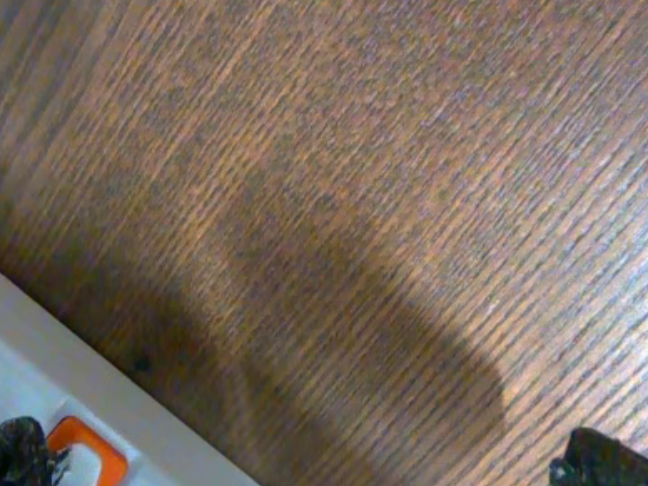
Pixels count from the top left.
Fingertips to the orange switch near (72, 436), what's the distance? 4.5 centimeters.
